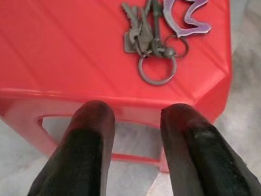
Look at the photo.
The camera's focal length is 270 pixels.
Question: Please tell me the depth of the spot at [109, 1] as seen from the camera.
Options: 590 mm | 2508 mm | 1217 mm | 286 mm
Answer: 286 mm

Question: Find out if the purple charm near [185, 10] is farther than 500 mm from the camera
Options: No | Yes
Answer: No

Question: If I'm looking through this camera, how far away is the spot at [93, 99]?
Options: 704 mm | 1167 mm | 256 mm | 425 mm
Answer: 256 mm

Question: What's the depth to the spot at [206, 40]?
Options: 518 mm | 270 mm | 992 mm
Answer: 270 mm

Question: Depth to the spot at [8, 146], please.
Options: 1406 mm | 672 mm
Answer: 672 mm

